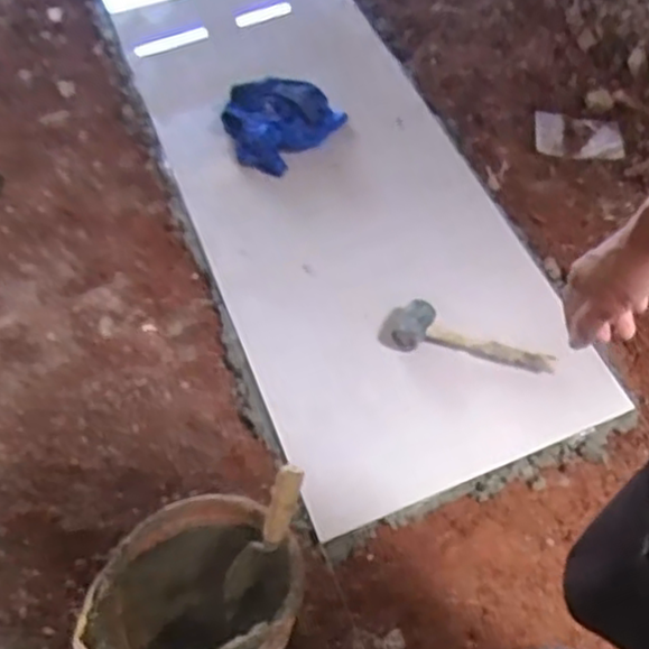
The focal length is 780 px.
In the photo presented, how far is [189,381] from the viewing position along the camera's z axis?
1534 mm

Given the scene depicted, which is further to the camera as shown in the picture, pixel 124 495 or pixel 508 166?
pixel 508 166

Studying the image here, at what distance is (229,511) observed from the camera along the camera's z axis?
45.99 inches

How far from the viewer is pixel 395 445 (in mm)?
1359

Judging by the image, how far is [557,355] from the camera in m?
1.39

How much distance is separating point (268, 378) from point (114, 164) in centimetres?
79.3

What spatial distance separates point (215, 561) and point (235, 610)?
0.13 m

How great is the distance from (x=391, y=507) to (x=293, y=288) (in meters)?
0.51

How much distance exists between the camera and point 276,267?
1.63 metres

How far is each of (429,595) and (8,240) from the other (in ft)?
4.14

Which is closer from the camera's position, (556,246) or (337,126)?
(556,246)

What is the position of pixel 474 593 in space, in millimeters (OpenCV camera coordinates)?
(245, 436, 1202)

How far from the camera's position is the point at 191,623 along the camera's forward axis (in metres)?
1.17

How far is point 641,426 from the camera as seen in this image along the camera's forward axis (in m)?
1.31

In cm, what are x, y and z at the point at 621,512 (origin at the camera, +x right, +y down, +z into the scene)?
(26.4, 16.7, 64.8)

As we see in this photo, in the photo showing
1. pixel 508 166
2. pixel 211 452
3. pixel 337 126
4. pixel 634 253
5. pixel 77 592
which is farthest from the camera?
pixel 337 126

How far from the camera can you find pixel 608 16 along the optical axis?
1.93 metres

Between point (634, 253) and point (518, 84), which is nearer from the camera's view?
point (634, 253)

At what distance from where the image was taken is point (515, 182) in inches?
64.93

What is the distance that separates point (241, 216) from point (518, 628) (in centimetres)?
99.8

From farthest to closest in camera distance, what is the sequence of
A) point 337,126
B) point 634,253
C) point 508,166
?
point 337,126 → point 508,166 → point 634,253

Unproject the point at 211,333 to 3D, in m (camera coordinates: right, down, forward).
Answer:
(-0.215, 0.025, 1.610)

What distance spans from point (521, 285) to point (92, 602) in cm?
93.9
